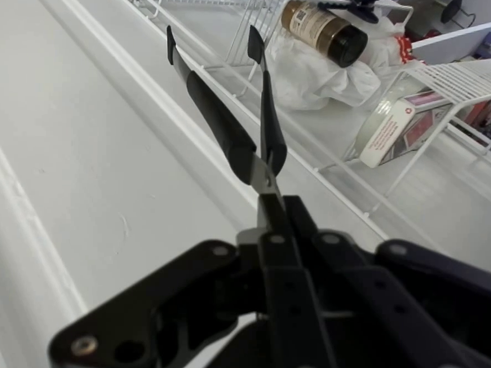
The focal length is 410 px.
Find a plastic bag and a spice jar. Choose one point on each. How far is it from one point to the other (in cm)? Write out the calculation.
Plastic bag: at (315, 82), depth: about 47.2 cm
Spice jar: at (322, 29), depth: about 46.5 cm
Offset across the image: about 5.9 cm
Depth offset = 47.2 - 46.5 = 0.7 cm
Distance = sqrt(offset across the image^2 + depth offset^2) = sqrt(5.9^2 + 0.7^2) = 5.9 cm
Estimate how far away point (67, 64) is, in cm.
43.3
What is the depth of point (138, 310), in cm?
9.5
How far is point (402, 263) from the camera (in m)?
0.114
